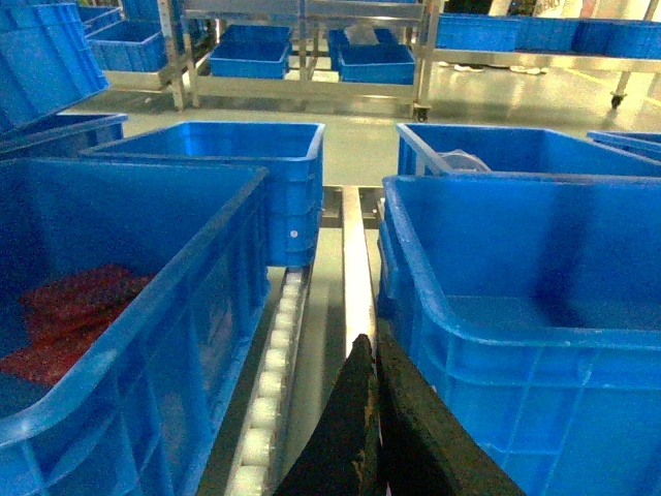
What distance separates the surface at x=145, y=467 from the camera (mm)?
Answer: About 215 millimeters.
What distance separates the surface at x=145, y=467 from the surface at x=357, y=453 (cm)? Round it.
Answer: About 20 centimeters.
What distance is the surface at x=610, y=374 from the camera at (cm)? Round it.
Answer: About 21 centimeters.
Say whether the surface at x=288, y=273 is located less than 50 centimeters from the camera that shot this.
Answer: No.
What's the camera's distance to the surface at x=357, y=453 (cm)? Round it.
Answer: About 7 centimeters.
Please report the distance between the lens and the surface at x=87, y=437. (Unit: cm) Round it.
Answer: About 17 centimeters.
